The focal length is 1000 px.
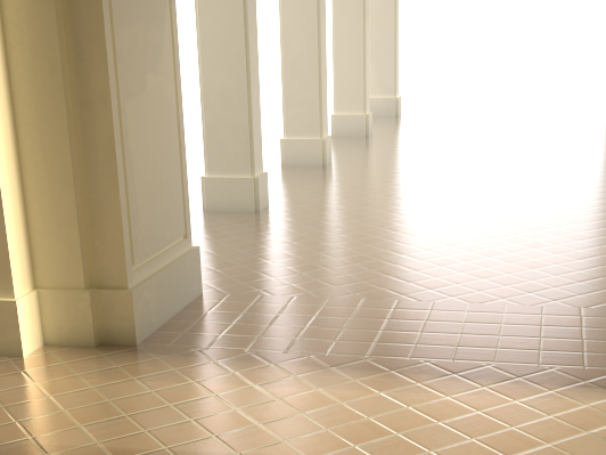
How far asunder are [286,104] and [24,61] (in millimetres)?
9214

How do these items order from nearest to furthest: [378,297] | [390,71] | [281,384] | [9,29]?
[281,384] → [9,29] → [378,297] → [390,71]

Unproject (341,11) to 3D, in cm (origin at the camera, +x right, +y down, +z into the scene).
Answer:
(72, -398, 1951)

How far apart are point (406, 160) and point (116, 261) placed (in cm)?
978

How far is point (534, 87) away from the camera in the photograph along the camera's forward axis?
3088 cm

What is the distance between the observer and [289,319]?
7.97 metres

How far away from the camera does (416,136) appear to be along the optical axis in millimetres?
19710

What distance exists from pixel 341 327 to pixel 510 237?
142 inches

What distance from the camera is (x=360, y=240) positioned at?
10.8m

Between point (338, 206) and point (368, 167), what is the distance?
3.37 meters

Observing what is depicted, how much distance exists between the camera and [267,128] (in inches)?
860

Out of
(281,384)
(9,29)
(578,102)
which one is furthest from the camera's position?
(578,102)

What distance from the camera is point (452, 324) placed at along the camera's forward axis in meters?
7.73

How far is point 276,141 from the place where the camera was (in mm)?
19444

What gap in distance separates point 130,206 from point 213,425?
2.19 meters

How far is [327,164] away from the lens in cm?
1628

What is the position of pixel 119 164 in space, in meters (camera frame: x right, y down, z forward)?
(-1.31, -0.44, 7.26)

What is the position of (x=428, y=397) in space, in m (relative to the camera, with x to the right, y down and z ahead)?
(0.80, 1.07, 6.23)

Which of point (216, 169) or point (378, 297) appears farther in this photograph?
point (216, 169)

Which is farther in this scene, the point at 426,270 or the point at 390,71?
the point at 390,71

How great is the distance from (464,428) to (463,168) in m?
10.2

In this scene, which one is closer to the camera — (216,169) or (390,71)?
(216,169)

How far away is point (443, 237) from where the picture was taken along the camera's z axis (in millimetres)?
10792
